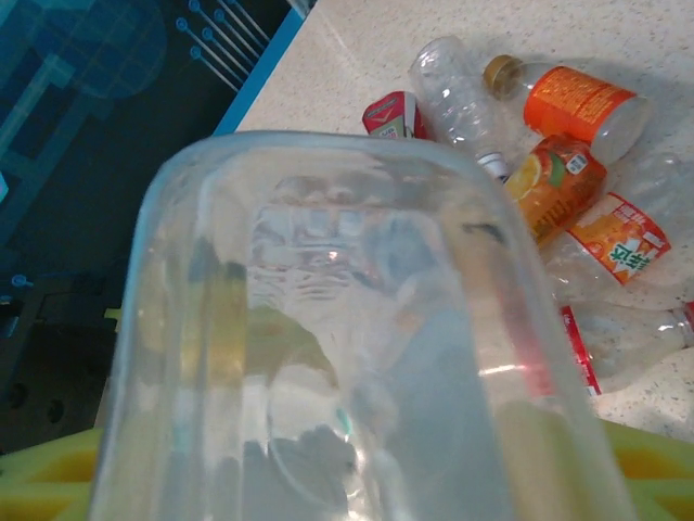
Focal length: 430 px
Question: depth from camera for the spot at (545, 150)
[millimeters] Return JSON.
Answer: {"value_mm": 330}

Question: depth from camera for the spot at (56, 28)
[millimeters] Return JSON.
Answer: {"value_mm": 557}

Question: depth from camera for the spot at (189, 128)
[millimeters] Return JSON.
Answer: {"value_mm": 721}

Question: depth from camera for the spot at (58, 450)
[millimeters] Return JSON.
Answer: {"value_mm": 68}

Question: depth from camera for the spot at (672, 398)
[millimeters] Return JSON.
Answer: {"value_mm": 282}

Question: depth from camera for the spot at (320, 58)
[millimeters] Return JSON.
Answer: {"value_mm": 646}

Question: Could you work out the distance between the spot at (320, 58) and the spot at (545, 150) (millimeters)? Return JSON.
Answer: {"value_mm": 437}

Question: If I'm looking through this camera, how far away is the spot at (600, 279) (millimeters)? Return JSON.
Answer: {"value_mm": 293}

